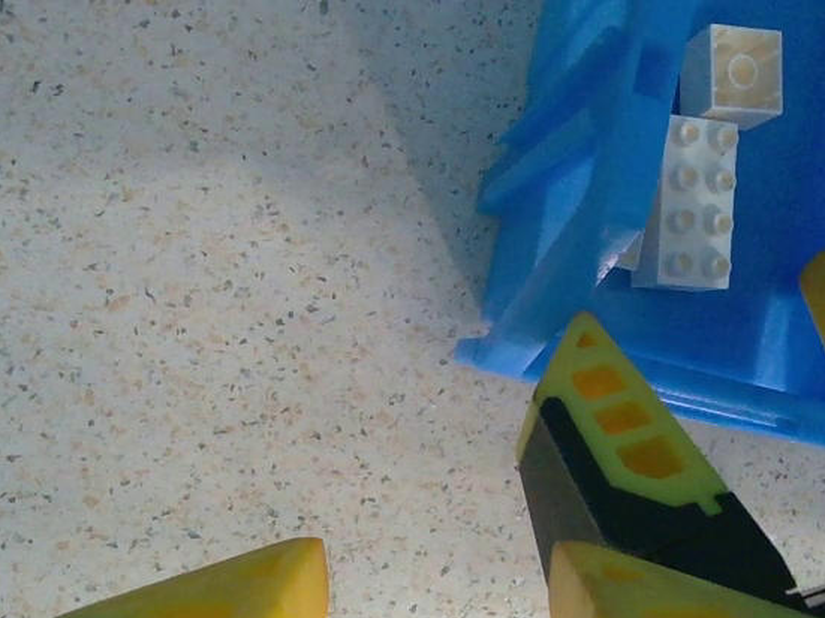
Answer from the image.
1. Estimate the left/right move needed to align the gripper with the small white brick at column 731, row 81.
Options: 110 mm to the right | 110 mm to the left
110 mm to the right
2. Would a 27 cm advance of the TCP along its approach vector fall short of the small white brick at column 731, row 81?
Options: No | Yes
No
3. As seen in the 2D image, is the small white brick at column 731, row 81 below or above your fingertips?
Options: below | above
above
